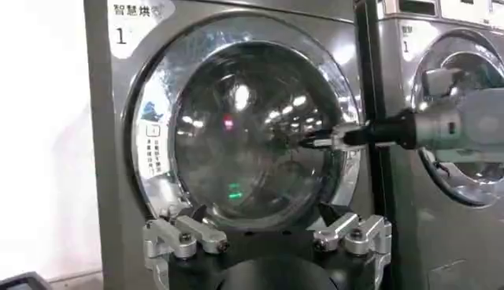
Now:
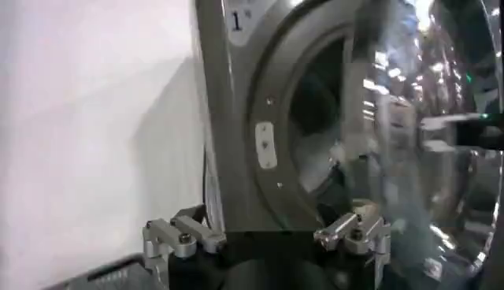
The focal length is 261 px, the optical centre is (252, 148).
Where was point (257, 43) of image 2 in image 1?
[140, 57]
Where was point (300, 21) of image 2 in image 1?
[184, 43]
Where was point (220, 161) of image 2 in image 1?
[99, 163]
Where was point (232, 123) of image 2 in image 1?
[113, 127]
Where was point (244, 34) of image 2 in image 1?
[128, 48]
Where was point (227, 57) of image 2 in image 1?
[110, 67]
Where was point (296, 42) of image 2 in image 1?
[179, 60]
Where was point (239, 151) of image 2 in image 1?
[118, 154]
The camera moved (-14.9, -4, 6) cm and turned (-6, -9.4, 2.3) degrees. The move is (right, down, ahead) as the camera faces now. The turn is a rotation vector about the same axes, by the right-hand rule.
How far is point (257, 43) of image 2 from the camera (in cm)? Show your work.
Match in image 1: (140, 57)
Lens distortion: small
Without the rotation = (140, 57) rotated by (6, 9.4, -2.3) degrees = (180, 35)
Shift in x = 180 - 257 = -77 px
Pixels from centre = 180 - 252 = -72 px
Depth = (focal length * move right - pixels from centre * move ahead) / shift = (261 * (-14.9) - (-72) * 6) / (-77) = (-3888.9 - (-432)) / (-77) = -3456.9 / (-77) = 44.9 cm
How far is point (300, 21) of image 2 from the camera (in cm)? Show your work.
Match in image 1: (184, 43)
Lens distortion: small
Without the rotation = (184, 43) rotated by (6, 9.4, -2.3) degrees = (221, 16)
Shift in x = 221 - 300 = -79 px
Pixels from centre = 221 - 252 = -31 px
Depth = (focal length * move right - pixels from centre * move ahead) / shift = (261 * (-14.9) - (-31) * 6) / (-79) = (-3888.9 - (-186)) / (-79) = -3702.9 / (-79) = 46.9 cm
